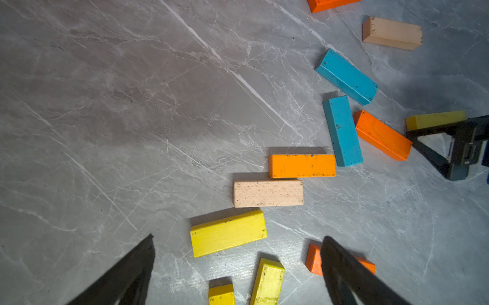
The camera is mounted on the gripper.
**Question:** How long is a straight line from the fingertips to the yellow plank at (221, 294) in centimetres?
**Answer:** 14.5

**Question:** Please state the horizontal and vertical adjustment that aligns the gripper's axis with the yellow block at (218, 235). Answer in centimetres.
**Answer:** left by 2.5 / down by 8.4

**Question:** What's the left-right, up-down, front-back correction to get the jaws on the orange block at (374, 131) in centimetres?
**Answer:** right by 18.8 / up by 0.2 / forward by 16.1

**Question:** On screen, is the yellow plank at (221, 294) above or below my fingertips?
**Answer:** below

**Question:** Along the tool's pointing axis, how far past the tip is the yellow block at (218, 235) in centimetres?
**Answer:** 7.2

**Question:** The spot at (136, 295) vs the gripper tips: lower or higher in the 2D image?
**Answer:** lower

